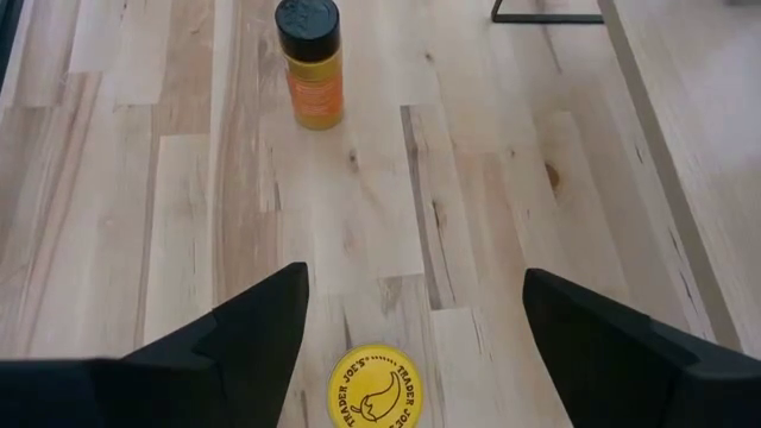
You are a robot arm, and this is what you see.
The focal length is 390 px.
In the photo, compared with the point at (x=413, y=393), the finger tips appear higher.
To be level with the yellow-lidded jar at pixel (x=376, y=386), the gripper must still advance 2.1 inches.
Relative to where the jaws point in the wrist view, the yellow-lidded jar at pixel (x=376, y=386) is 3.6 inches down.
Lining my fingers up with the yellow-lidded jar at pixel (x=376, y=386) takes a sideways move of 0.5 inches to the left.
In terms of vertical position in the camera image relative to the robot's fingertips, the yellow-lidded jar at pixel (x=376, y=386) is further down.
